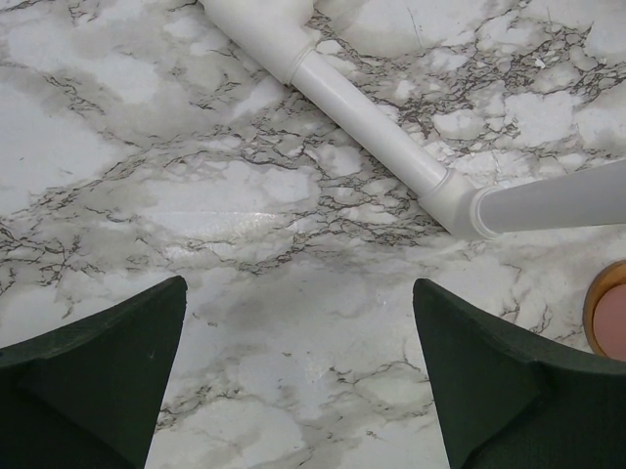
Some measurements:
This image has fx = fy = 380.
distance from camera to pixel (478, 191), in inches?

9.1 in.

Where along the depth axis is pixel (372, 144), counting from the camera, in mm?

249 mm.

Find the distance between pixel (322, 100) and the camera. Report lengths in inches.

9.6 in.

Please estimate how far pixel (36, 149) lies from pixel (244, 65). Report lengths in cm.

14.4 cm.

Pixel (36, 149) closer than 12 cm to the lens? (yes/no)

No.

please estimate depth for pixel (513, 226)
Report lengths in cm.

21.0 cm.

